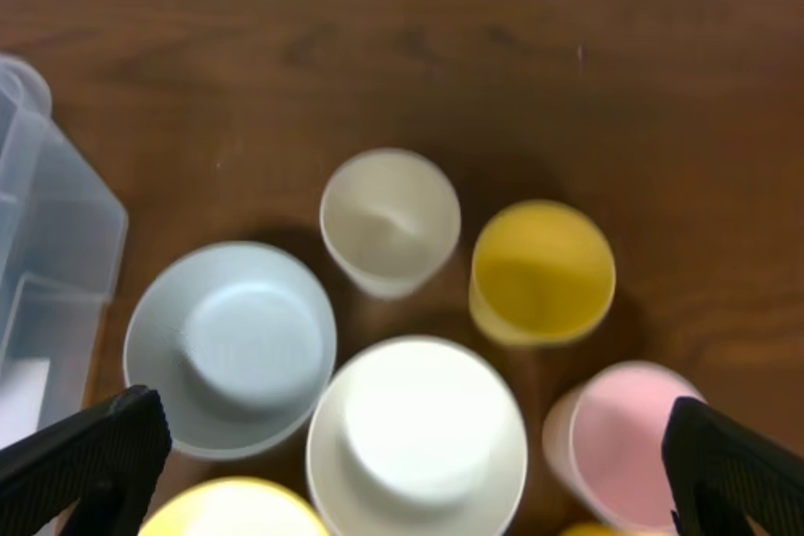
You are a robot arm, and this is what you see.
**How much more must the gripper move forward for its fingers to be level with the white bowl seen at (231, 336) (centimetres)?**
Roughly 21.5 cm.

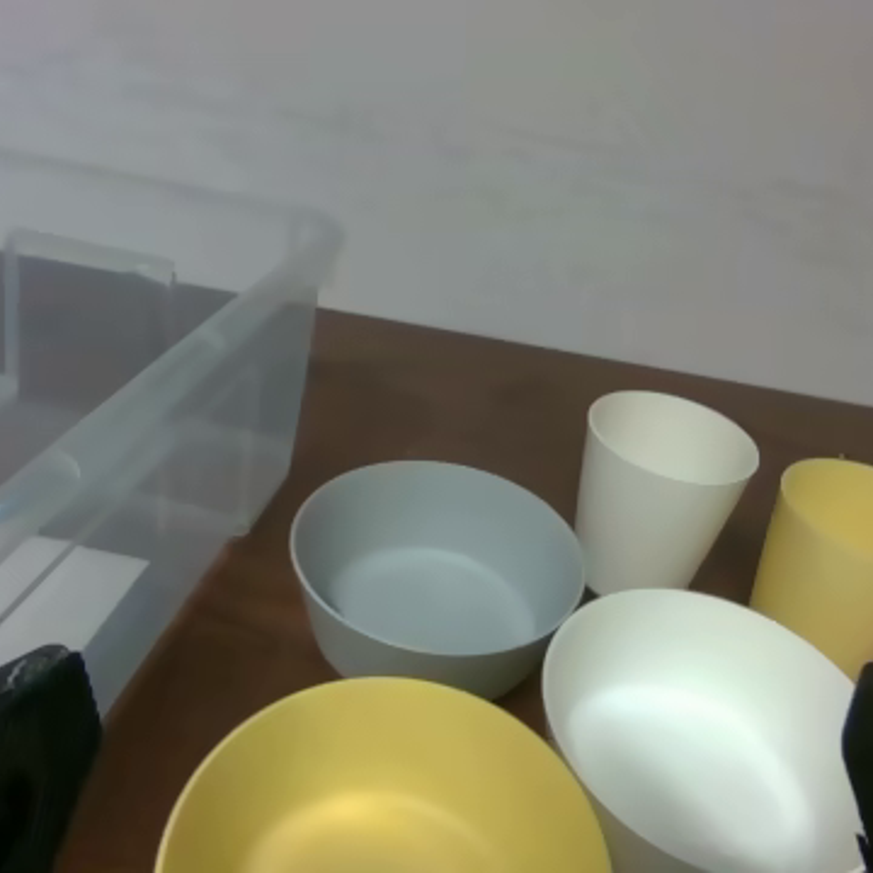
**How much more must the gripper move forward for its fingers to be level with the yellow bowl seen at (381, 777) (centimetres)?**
Roughly 11.9 cm.

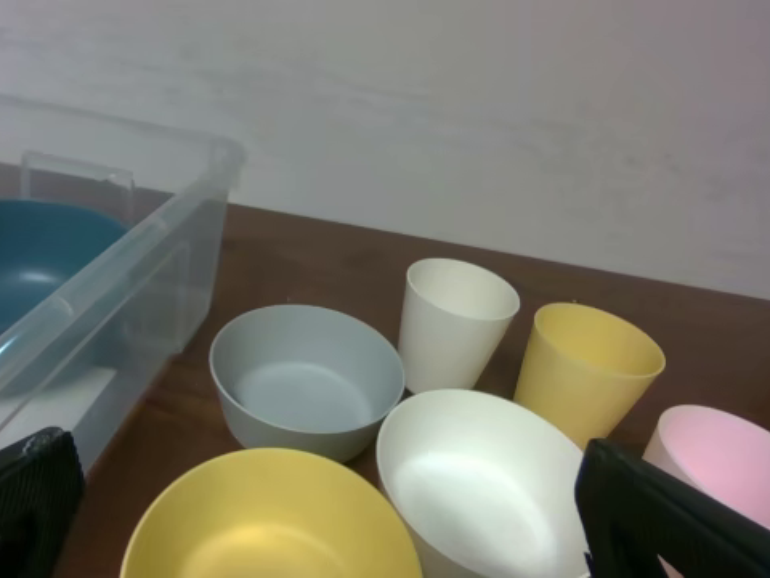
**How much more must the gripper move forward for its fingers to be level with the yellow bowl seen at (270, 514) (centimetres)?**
Roughly 11.9 cm.

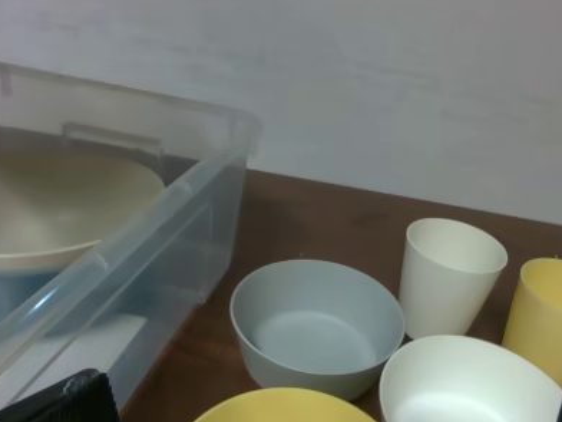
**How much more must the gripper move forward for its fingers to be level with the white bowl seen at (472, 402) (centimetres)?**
Roughly 17.3 cm.

